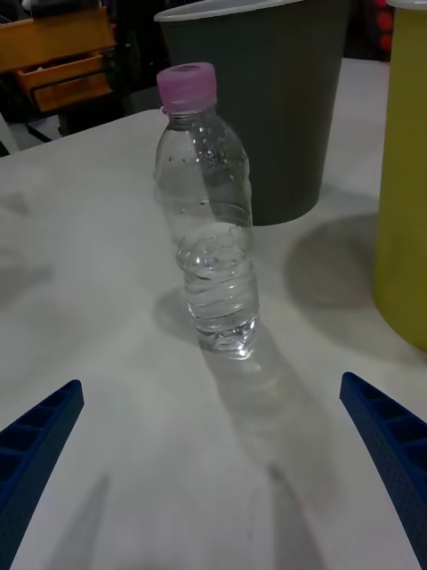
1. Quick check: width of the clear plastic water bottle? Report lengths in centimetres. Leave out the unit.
6.0
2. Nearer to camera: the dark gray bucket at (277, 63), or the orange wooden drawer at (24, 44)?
dark gray bucket
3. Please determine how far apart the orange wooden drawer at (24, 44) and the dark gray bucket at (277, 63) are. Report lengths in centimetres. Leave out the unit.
119.9
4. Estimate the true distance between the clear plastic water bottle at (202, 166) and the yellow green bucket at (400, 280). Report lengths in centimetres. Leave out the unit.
17.8
